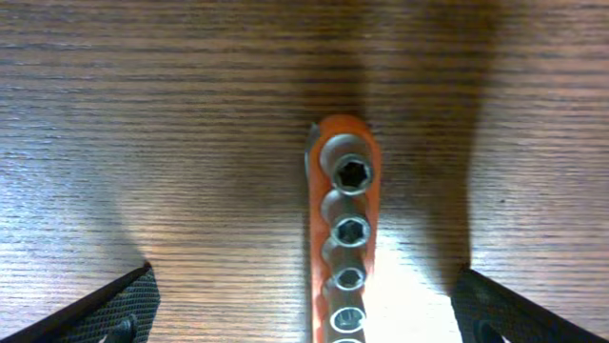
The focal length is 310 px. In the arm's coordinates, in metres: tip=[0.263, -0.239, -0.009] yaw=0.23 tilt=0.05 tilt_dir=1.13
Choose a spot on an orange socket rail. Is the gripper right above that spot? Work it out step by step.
Orange socket rail: at (339, 124)
Spot straight below the gripper: (300, 279)
Gap right in the image ≈ 0.009 m
Gap up in the image ≈ 0.050 m
Image right, in the arm's axes = (cos(yaw), sin(yaw)) = (cos(0.23), sin(0.23)) = (0.974, 0.228)
Image up, in the arm's axes = (-sin(yaw), cos(yaw)) = (-0.228, 0.974)
Move = gap right × image right + gap up × image up = 0.009 × (0.974, 0.228) + 0.050 × (-0.228, 0.974) = (-0.003, 0.051) m
Target = tip + move = (0.263, -0.239) + (-0.003, 0.051) = (0.260, -0.188) m
Length of the move = √((-0.003)² + 0.051²) = 0.051 m
Lined up (within 0.02 m)? 0.051 ≥ 0.02, so no
